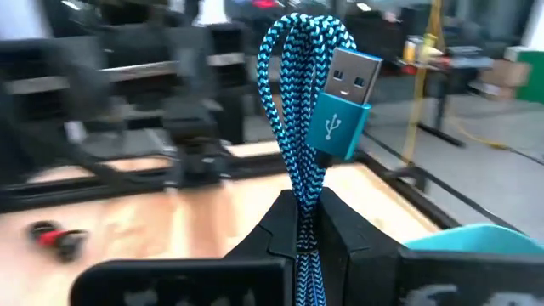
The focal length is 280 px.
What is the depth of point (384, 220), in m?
0.445
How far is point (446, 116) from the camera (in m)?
3.583
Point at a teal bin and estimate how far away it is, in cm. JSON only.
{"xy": [477, 238], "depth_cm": 30.6}
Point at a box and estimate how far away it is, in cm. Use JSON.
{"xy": [507, 75], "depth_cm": 373.6}
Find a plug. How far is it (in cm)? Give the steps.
Pixel: (342, 107)
Edge pixels: (324, 166), (359, 53)
Size in the image = √((359 − 324)² + (166 − 53)²) = 118 px
Real size ≈ 3.6 cm
Depth = focal length × real size ÷ size in the image = 280 × 3.6 ÷ 118 = 8.5 cm
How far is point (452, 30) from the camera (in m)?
3.570
